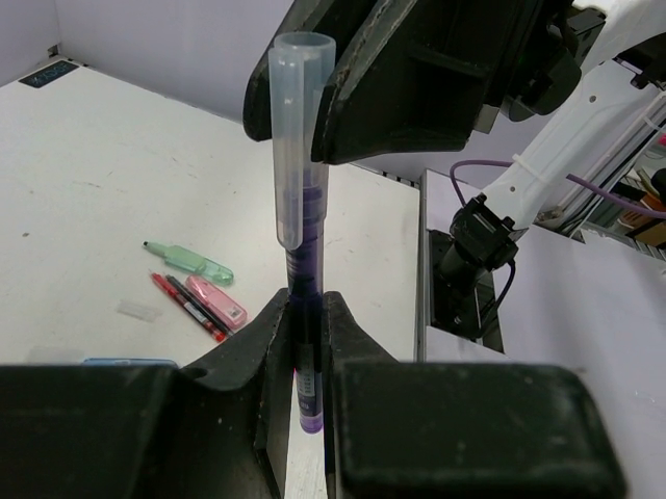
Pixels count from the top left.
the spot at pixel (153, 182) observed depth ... 22.9 in
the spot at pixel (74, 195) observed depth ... 20.6 in
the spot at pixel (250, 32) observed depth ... 27.6 in
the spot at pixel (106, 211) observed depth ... 20.6 in
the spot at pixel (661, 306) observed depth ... 29.8 in
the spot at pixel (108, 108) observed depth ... 26.3 in
